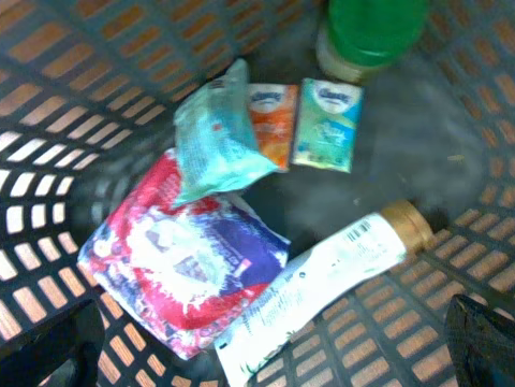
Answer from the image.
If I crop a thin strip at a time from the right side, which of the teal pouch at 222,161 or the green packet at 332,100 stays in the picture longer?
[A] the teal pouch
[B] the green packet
[A] the teal pouch
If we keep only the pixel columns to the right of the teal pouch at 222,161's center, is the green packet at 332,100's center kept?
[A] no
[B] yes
[B] yes
